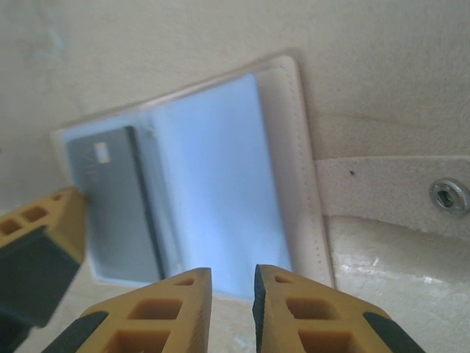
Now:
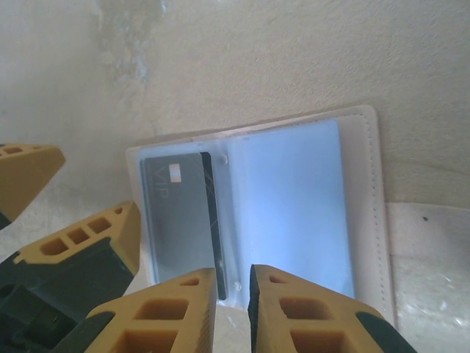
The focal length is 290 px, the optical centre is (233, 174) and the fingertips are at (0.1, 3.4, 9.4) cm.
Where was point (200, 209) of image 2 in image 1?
[132, 189]
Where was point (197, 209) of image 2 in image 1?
[129, 189]
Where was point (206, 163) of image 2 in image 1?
[132, 139]
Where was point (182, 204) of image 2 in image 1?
[113, 186]
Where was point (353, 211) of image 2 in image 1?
[282, 174]
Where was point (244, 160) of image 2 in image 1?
[170, 131]
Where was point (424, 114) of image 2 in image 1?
[343, 61]
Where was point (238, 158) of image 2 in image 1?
[164, 129]
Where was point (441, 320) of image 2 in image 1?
[375, 275]
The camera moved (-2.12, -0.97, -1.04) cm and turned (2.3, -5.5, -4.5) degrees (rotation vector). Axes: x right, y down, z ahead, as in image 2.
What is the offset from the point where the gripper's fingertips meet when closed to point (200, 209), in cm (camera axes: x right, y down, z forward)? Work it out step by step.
Match in image 1: (132, 189)
Lens distortion: small
Without the rotation = (132, 189) rotated by (-2.3, 5.5, 4.5) degrees = (161, 193)
Shift in x = 161 - 200 = -39 px
Pixels from centre = 161 - 233 = -72 px
Depth = (focal length * move right - pixels from centre * move ahead) / shift = (290 * (-2.12) - (-72) * (-1.04)) / (-39) = (-614.8 - 74.88) / (-39) = -689.68 / (-39) = 17.7 cm
Right of the camera = (x - centre x) * depth / focal length = (200 - 233) * 17.7 / 290 = -2.0 cm
Down from the camera = (y - centre y) * depth / focal length = (209 - 174) * 17.7 / 290 = 2.1 cm
From the fingertips = (right, down, depth) - fingertips = (-2.0, 2.1, 17.7) - (0.1, 3.4, 9.4) = (-2.1, -1.3, 8.3) cm
Is that point where the fingertips would close? no
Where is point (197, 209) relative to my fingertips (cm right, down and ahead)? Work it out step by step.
Match in image 1: (129, 189)
Lens distortion: small
Without the rotation = (129, 189) rotated by (-2.3, 5.5, 4.5) degrees = (158, 193)
Shift in x = 158 - 197 = -39 px
Pixels from centre = 158 - 233 = -75 px
Depth = (focal length * move right - pixels from centre * move ahead) / shift = (290 * (-2.12) - (-75) * (-1.04)) / (-39) = (-614.8 - 78) / (-39) = -692.8 / (-39) = 17.8 cm
Right of the camera = (x - centre x) * depth / focal length = (197 - 233) * 17.8 / 290 = -2.2 cm
Down from the camera = (y - centre y) * depth / focal length = (209 - 174) * 17.8 / 290 = 2.1 cm
From the fingertips = (right, down, depth) - fingertips = (-2.2, 2.1, 17.8) - (0.1, 3.4, 9.4) = (-2.3, -1.3, 8.4) cm
Is that point where the fingertips would close? no
